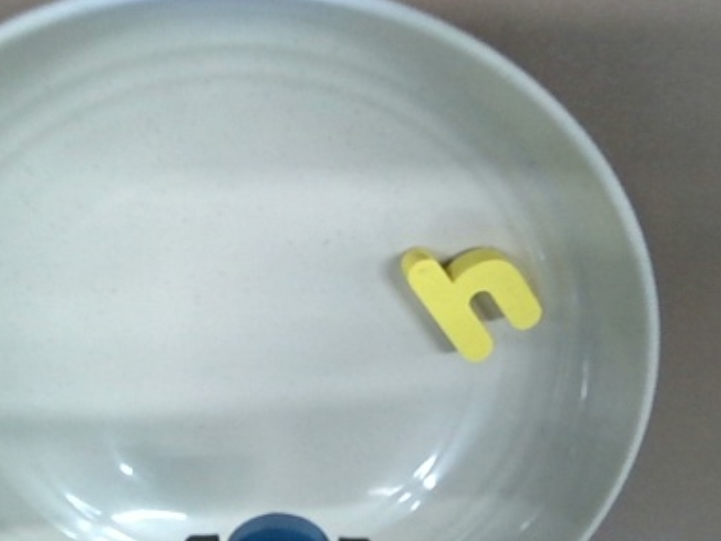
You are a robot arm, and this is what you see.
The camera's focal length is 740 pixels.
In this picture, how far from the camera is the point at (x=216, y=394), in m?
approximately 0.187 m
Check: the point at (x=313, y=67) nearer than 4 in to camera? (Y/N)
N
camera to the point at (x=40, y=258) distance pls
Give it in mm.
approximately 165 mm
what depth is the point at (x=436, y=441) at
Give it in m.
approximately 0.202 m
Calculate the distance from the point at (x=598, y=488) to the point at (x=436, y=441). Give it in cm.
approximately 4.5 cm
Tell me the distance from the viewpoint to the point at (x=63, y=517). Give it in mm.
approximately 193 mm
